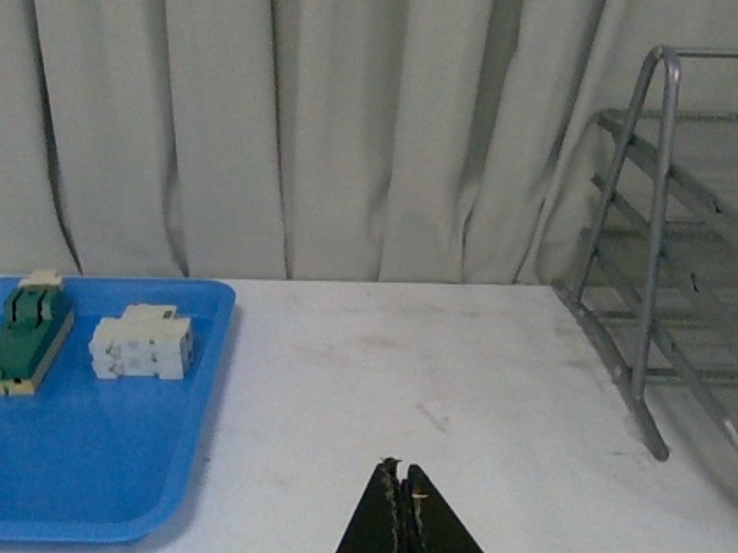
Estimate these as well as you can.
Seen from the camera, the green switch block at (23,350) lies at a depth of 560 millimetres.
Along the camera's viewing axis, the white component at (146,343) is 564 millimetres out.
The distance from the camera to the spot at (160,241) comes out to 708 millimetres.
In this image, the depth of the spot at (452,487) is roughly 478 millimetres.
From the viewpoint of this photo, the spot at (13,265) is 718 millimetres away.
From the lens, the spot at (285,201) is about 698 millimetres away.
The distance between the lens and the spot at (290,529) is 435 millimetres.
